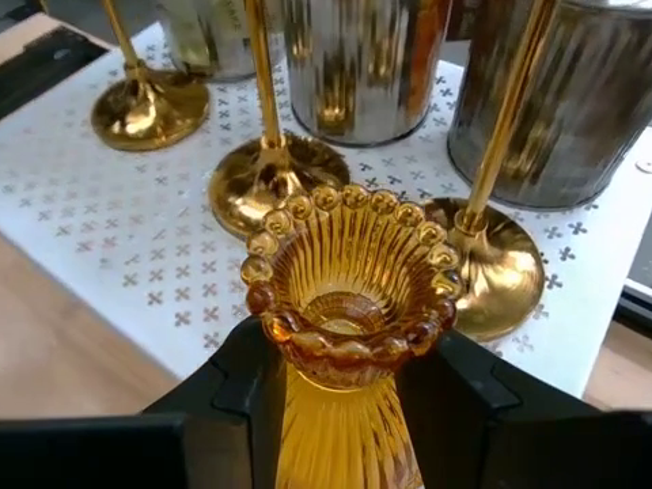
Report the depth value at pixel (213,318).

17.1 cm from the camera.

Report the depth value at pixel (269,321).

8.3 cm from the camera.

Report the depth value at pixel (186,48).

24.2 cm from the camera.

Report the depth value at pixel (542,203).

19.6 cm from the camera.

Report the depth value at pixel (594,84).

14.9 cm from the camera.

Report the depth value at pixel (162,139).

22.4 cm from the camera.

